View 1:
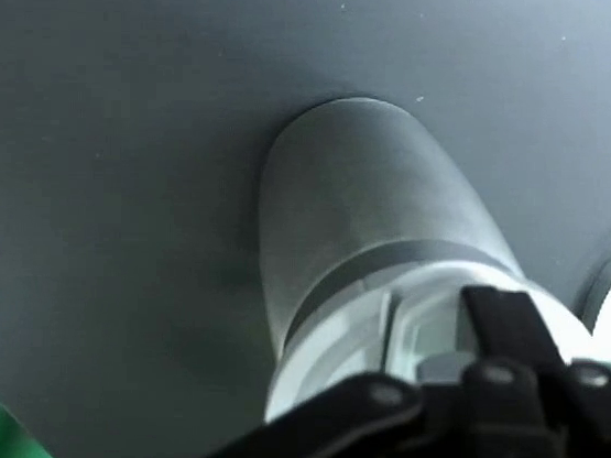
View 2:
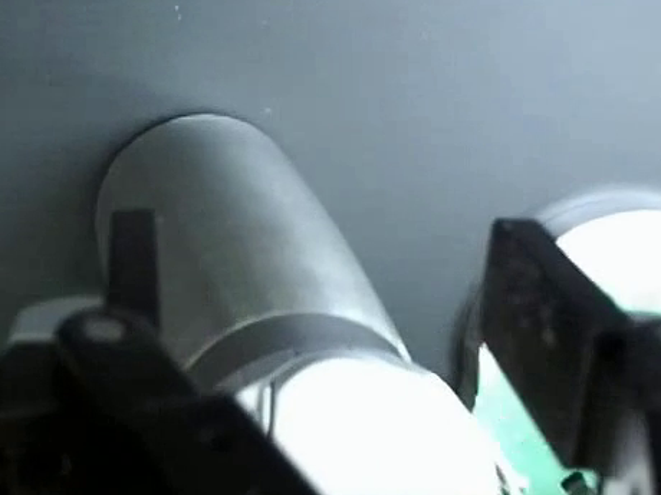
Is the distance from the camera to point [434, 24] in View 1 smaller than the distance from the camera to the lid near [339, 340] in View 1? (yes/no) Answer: no
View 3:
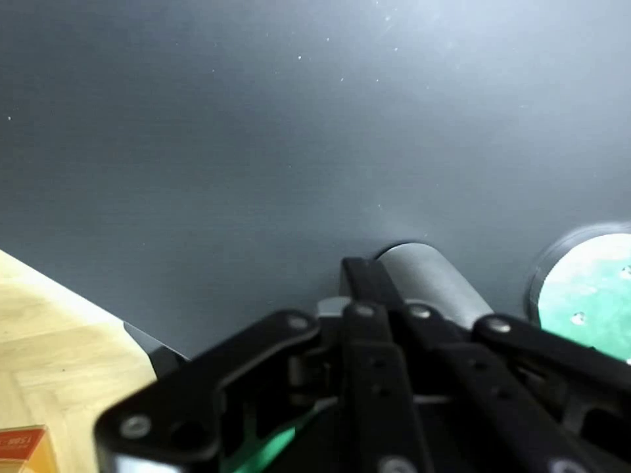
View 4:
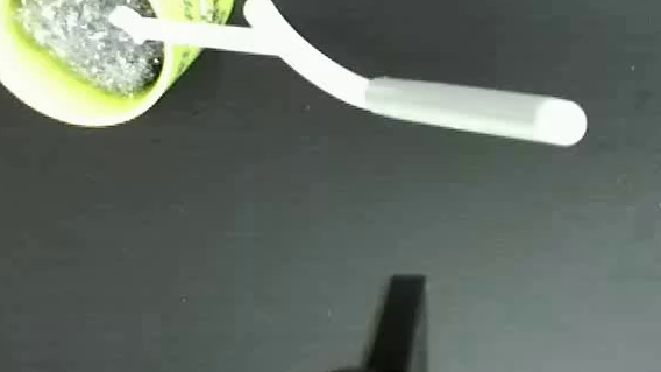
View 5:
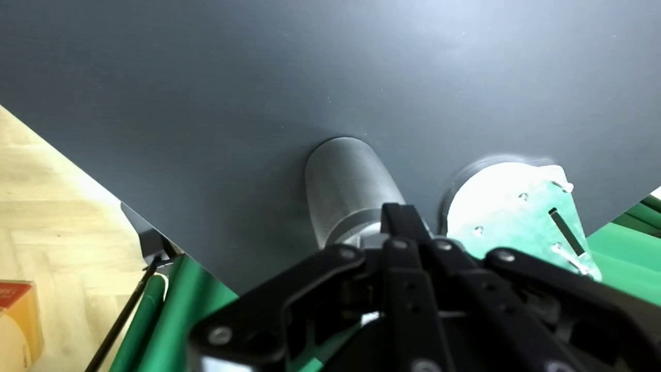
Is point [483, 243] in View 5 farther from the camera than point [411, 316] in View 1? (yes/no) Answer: yes
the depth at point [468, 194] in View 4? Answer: 50.6 centimetres
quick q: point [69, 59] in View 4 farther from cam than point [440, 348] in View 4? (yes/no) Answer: no
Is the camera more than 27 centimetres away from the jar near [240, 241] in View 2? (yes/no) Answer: yes
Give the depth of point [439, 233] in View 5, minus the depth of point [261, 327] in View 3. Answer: 40.9 centimetres
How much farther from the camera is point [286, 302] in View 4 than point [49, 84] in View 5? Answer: 16.3 centimetres
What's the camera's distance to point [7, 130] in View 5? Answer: 111.8 centimetres
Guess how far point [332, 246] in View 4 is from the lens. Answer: 54.3 centimetres
